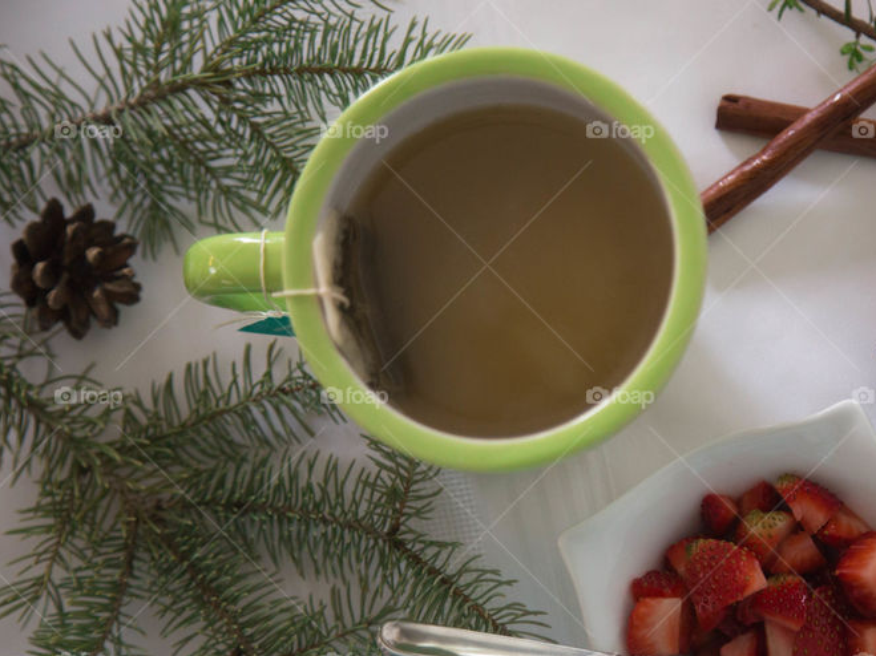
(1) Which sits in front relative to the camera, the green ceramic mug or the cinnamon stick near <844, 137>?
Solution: green ceramic mug
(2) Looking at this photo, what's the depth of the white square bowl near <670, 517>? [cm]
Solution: 38.5
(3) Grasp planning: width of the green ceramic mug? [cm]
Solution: 10.3
